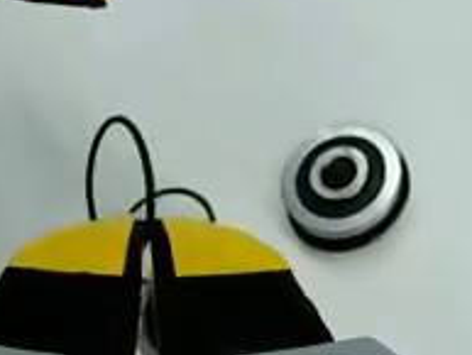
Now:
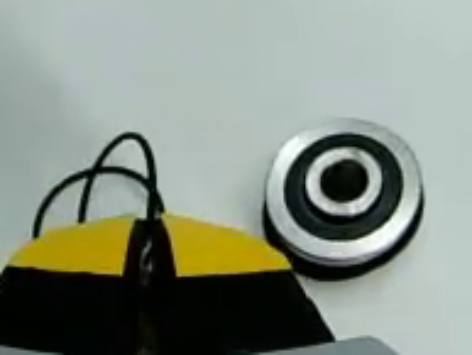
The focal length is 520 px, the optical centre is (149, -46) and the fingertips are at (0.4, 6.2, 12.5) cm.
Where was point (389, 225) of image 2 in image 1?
[377, 201]
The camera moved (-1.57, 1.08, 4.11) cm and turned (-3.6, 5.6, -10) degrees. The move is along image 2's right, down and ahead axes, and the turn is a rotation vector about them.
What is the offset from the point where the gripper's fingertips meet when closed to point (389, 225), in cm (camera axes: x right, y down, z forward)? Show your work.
Same point in image 1: (377, 201)
Lens distortion: too large to triangulate
Depth ≈ 10.5 cm
Right of the camera ≈ 5.9 cm
Down from the camera ≈ 6.6 cm
From the fingertips = (right, down, depth) - fingertips = (5.9, 6.6, 10.5) - (0.4, 6.2, 12.5) = (5.5, 0.4, -2.0) cm
Between the fingers? no
